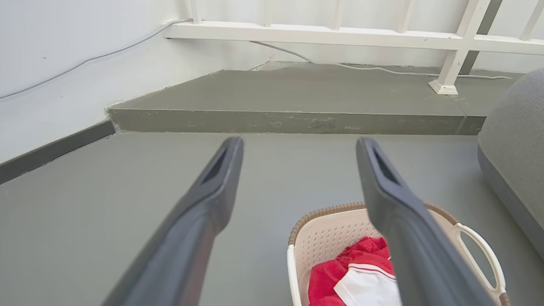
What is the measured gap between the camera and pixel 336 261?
1.616ft

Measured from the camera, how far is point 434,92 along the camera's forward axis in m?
0.864

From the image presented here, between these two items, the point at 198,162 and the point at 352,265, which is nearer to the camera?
the point at 352,265

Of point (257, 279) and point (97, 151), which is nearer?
point (257, 279)

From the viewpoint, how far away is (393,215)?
0.075 metres

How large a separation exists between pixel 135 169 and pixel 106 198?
9.0 centimetres

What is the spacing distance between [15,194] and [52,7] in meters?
0.411

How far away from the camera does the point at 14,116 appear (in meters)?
0.615

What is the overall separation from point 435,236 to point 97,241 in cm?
64.3

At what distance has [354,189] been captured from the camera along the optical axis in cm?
66.8

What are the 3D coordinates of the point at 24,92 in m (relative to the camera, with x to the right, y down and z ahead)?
(-0.521, -0.127, 0.603)

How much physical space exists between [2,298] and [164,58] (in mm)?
602

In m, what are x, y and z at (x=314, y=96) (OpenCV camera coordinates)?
(0.126, -0.167, 0.826)

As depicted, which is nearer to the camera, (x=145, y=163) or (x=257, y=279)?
(x=257, y=279)

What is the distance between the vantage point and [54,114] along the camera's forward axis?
67.1 centimetres

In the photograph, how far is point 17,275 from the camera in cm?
51.9

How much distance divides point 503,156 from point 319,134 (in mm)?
432

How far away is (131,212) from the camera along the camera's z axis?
61.8 centimetres

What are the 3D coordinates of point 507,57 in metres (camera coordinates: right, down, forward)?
(0.882, -0.355, 0.975)

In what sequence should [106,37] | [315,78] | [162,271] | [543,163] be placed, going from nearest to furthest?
1. [162,271]
2. [543,163]
3. [106,37]
4. [315,78]

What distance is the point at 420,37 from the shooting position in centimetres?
74.4

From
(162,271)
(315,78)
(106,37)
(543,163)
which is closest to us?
(162,271)

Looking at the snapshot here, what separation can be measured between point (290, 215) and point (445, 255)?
56.8cm
